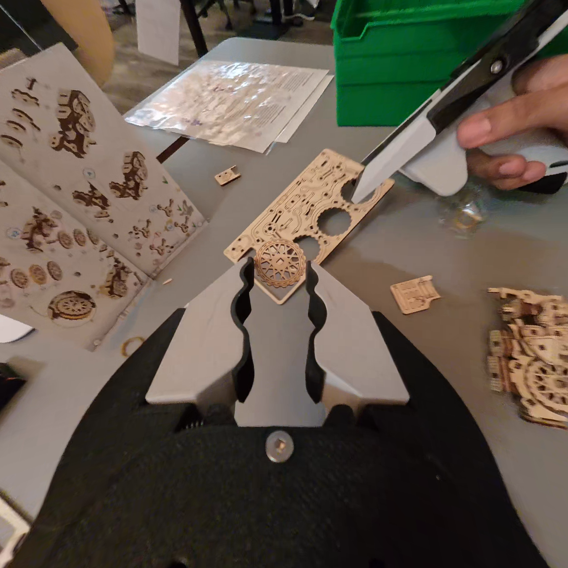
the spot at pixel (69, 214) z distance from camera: 0.190 metres
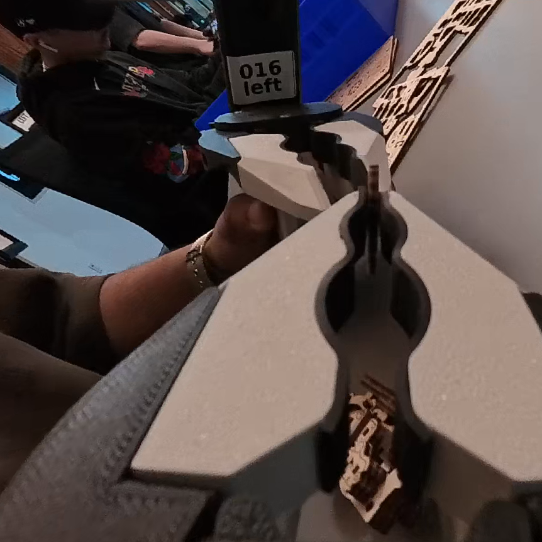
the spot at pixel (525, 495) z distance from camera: 0.059 metres
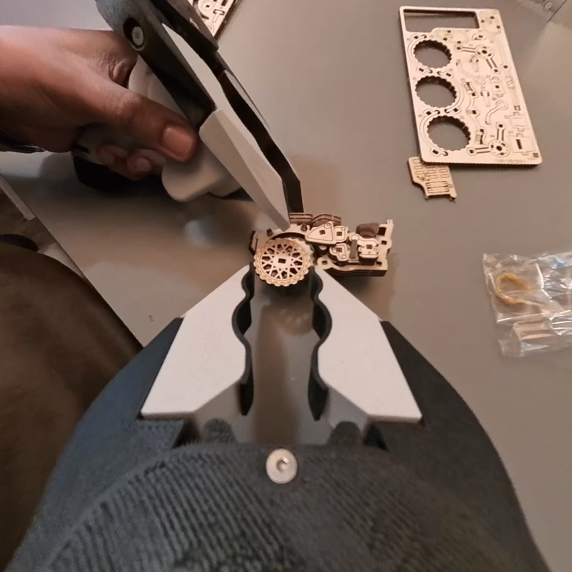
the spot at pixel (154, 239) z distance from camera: 0.183 metres
